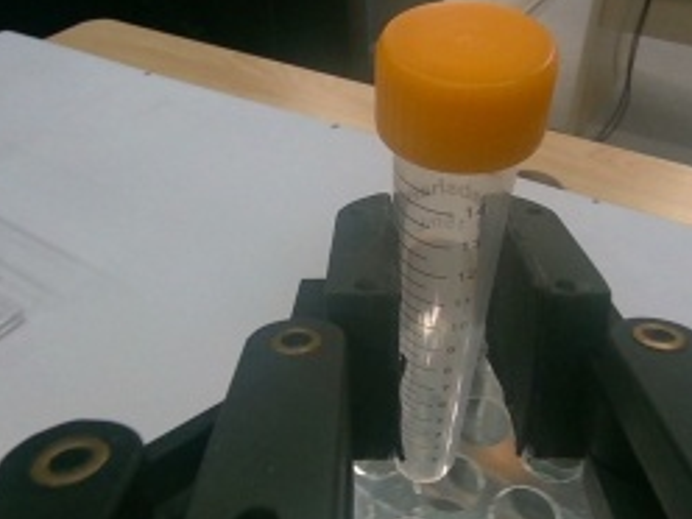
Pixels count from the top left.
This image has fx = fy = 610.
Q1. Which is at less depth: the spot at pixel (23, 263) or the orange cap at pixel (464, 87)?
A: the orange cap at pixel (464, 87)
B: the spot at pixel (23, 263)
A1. A

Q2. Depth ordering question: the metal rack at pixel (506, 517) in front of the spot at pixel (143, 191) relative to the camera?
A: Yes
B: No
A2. A

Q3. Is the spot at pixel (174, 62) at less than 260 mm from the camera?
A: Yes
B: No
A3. B

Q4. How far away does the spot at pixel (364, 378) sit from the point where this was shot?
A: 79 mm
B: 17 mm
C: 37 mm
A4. A

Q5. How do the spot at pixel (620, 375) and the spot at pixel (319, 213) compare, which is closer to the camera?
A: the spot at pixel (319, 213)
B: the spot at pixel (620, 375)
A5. B

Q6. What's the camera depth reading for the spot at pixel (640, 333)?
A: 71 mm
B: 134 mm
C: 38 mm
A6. A

